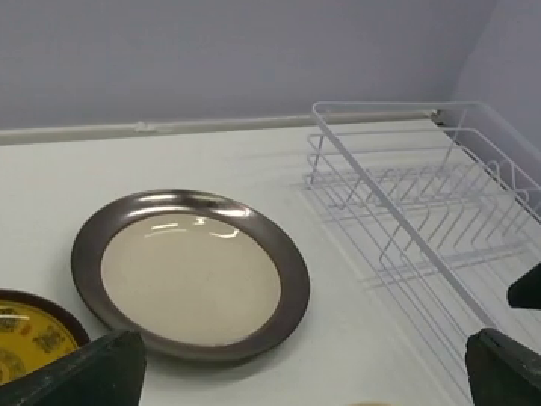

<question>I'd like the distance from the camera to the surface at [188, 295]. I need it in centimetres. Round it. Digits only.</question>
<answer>56</answer>
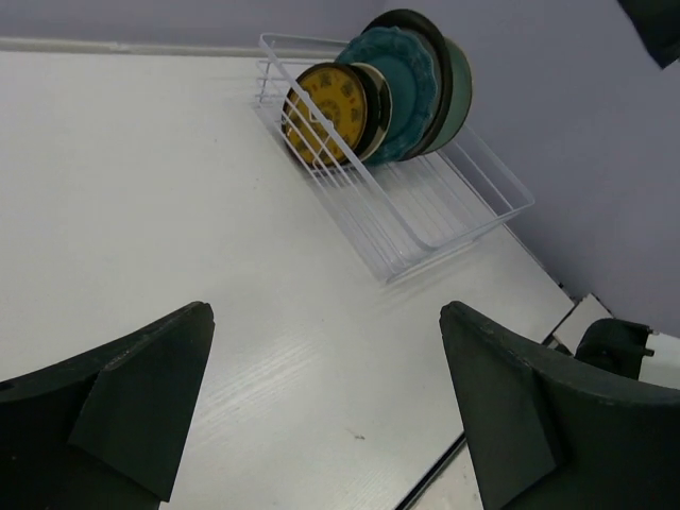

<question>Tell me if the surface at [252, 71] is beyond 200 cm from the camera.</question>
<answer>no</answer>
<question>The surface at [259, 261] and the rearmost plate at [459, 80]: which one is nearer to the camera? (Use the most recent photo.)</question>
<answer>surface at [259, 261]</answer>
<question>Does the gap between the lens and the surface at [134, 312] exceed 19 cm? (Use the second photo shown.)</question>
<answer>yes</answer>
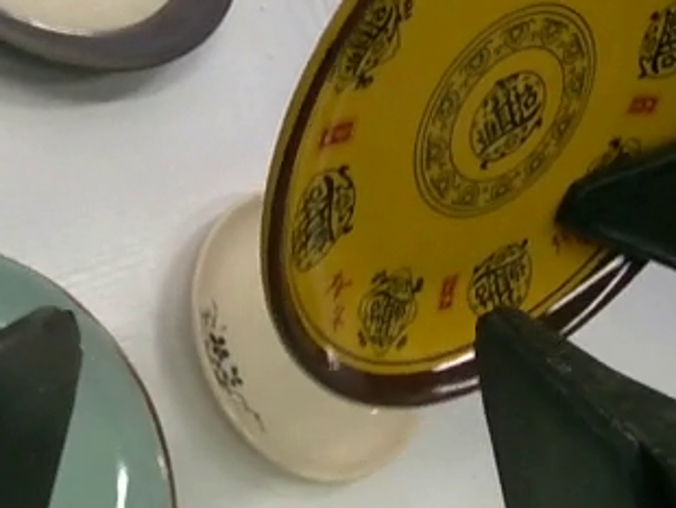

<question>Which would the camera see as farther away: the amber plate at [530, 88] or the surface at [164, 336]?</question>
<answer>surface at [164, 336]</answer>
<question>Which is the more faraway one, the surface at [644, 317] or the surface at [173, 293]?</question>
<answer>surface at [644, 317]</answer>
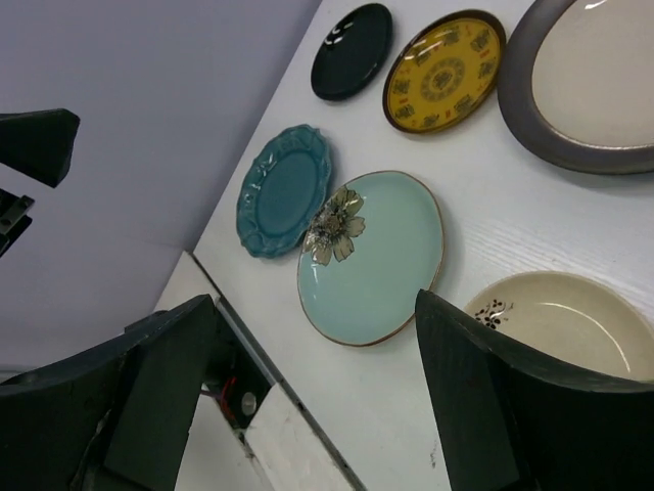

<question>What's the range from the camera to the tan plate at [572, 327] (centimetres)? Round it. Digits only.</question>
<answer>30</answer>
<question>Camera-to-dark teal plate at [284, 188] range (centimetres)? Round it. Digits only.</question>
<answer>61</answer>
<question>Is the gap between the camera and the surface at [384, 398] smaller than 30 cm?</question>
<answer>no</answer>
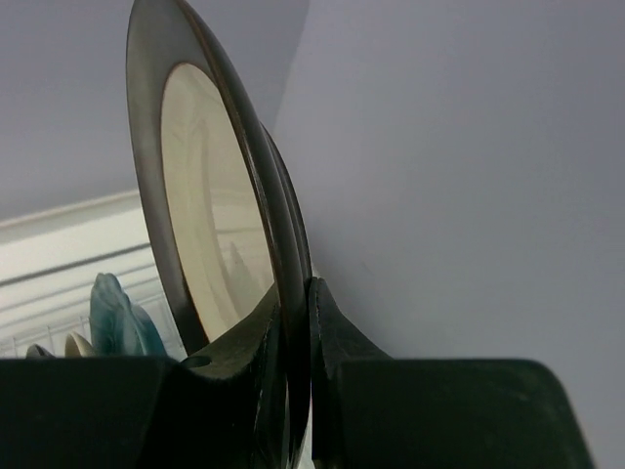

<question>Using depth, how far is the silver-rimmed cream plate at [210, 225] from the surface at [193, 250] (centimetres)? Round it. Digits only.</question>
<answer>3</answer>
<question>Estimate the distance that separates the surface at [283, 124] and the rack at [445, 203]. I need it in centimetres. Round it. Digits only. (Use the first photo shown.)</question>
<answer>26</answer>
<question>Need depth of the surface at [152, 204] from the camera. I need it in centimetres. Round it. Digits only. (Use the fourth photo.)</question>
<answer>71</answer>
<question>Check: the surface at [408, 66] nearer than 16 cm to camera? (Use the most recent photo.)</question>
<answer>no</answer>
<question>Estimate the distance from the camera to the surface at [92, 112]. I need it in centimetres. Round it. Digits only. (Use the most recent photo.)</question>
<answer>43</answer>
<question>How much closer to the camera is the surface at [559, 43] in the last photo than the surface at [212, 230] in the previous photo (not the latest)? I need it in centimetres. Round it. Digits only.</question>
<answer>48</answer>
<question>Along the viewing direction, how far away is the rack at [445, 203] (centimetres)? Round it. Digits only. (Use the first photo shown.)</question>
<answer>83</answer>
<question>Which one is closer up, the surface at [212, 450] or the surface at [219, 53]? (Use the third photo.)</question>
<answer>surface at [212, 450]</answer>
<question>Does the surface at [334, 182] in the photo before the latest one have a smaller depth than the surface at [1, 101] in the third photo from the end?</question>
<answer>no</answer>
